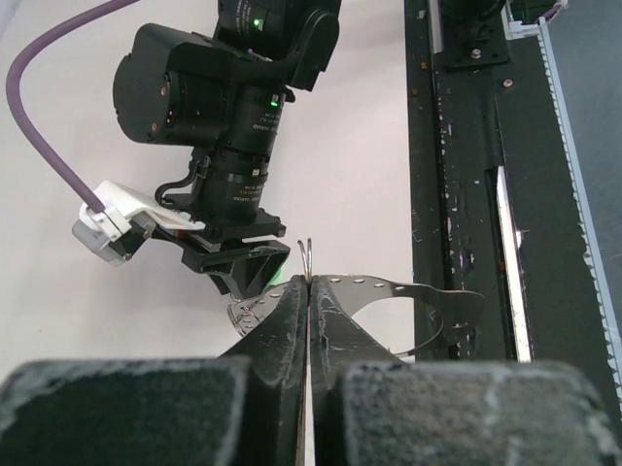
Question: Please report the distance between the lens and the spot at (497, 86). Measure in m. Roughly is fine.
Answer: 0.46

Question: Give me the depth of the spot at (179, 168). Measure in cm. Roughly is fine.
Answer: 52

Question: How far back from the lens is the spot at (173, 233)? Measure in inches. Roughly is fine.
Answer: 12

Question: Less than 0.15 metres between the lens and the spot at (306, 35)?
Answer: No

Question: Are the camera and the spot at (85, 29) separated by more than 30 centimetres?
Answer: Yes

